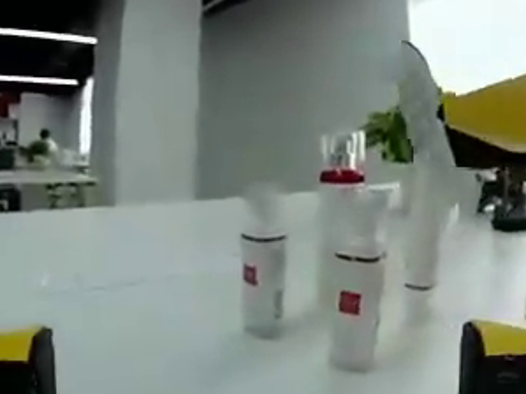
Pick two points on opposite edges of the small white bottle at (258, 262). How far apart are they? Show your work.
Actual span ≈ 3.5 cm
Edges: (241, 262), (285, 262)
Apparent span = 285 - 241 = 44 px
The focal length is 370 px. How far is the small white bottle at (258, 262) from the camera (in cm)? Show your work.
Distance from the camera = focal length × actual span / apparent span = 370 × 3.5 / 44 = 29.4 cm
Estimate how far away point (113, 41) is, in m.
2.707
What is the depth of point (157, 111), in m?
2.784
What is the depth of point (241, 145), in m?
3.500
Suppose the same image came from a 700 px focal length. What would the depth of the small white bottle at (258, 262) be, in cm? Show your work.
Distance from the camera = focal length × actual span / apparent span = 700 × 3.5 / 44 = 55.7 cm
